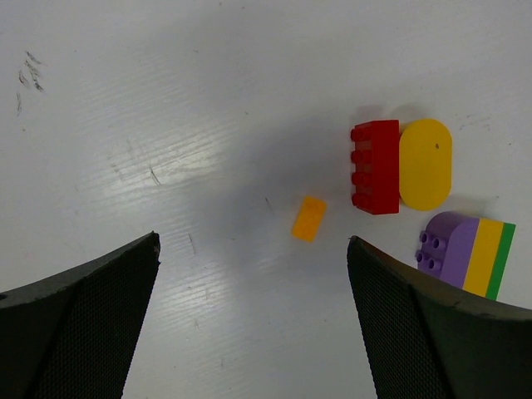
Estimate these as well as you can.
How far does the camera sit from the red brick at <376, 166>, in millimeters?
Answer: Roughly 219 millimeters from the viewpoint.
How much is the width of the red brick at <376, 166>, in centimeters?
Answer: Probably around 3.4 centimeters.
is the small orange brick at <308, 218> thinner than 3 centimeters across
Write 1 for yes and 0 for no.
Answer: 1
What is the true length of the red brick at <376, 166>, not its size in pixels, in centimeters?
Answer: Probably 6.3 centimeters.
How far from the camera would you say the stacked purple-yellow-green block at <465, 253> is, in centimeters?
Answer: Roughly 23.3 centimeters.
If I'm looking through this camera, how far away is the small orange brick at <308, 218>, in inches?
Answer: 9.6 inches or so.
